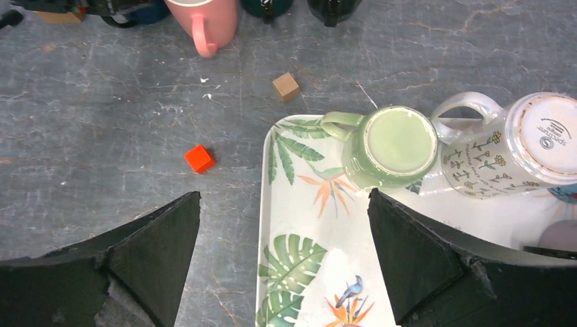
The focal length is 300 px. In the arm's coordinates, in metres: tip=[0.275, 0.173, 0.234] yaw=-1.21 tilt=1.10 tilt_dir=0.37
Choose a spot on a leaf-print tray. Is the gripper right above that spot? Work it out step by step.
Leaf-print tray: at (321, 289)
Where the gripper would land: (289, 215)
Error right in the image: about 0.038 m
Error up in the image: about -0.087 m
Image right, in the arm's axes = (cos(yaw), sin(yaw)) = (cos(-1.21), sin(-1.21)) = (0.353, -0.936)
Image up, in the arm's axes = (-sin(yaw), cos(yaw)) = (0.936, 0.353)
Move = error right * image right + error up * image up = 0.038 * (0.353, -0.936) + (-0.087) * (0.936, 0.353) = (-0.068, -0.066) m
Goal = tip + move = (0.275, 0.173) + (-0.068, -0.066) = (0.207, 0.107) m
Distance to move = sqrt((-0.068)^2 + (-0.066)^2) = 0.095 m
Lined up (within 0.02 m)? 0.095 >= 0.02, so no
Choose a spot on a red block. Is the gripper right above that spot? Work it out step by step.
Red block: at (199, 159)
Where the gripper would land: (289, 215)
Error right in the image: about -0.109 m
Error up in the image: about 0.066 m
Image right, in the arm's axes = (cos(yaw), sin(yaw)) = (cos(-1.21), sin(-1.21)) = (0.353, -0.936)
Image up, in the arm's axes = (-sin(yaw), cos(yaw)) = (0.936, 0.353)
Move = error right * image right + error up * image up = -0.109 * (0.353, -0.936) + 0.066 * (0.936, 0.353) = (0.023, 0.125) m
Goal = tip + move = (0.275, 0.173) + (0.023, 0.125) = (0.298, 0.298) m
Distance to move = sqrt(0.023^2 + 0.125^2) = 0.127 m
Lined up (within 0.02 m)? 0.127 >= 0.02, so no
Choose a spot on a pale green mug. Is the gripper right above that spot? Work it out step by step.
Pale green mug: at (391, 143)
Where the gripper would land: (289, 215)
Error right in the image: about 0.101 m
Error up in the image: about 0.064 m
Image right, in the arm's axes = (cos(yaw), sin(yaw)) = (cos(-1.21), sin(-1.21)) = (0.353, -0.936)
Image up, in the arm's axes = (-sin(yaw), cos(yaw)) = (0.936, 0.353)
Move = error right * image right + error up * image up = 0.101 * (0.353, -0.936) + 0.064 * (0.936, 0.353) = (0.096, -0.072) m
Goal = tip + move = (0.275, 0.173) + (0.096, -0.072) = (0.371, 0.101) m
Distance to move = sqrt(0.096^2 + (-0.072)^2) = 0.120 m
Lined up (within 0.02 m)? 0.120 >= 0.02, so no
